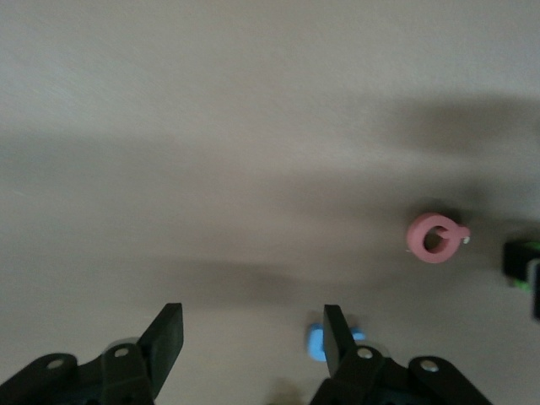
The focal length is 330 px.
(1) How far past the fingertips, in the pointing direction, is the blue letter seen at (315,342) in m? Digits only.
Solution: 0.050
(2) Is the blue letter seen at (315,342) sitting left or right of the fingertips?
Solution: right
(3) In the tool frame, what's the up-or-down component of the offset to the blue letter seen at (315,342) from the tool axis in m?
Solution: down: 0.033
